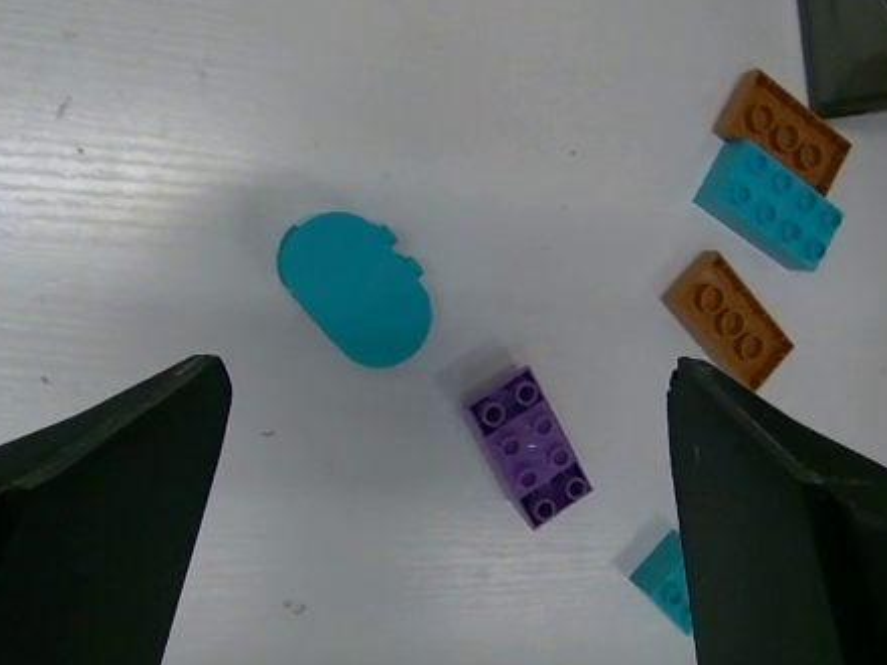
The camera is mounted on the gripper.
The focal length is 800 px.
Prompt: With the teal brick at column 769, row 204 as the fixed target, is the purple brick at column 531, row 444 moved down or up in the image?
A: up
B: down
Response: A

Prompt: To place the purple brick at column 531, row 444 at the teal brick at column 769, row 204, which direction across the image would it travel, left or right?
A: right
B: left
Response: A

Prompt: Will moving the gripper forward by 300mm undershoot the teal brick at column 769, row 204 at the fingertips?
A: Yes
B: No
Response: B

Prompt: Would the fingertips end up beyond the purple brick at column 531, row 444 if the gripper moved forward exactly 30mm?
A: No
B: Yes
Response: A

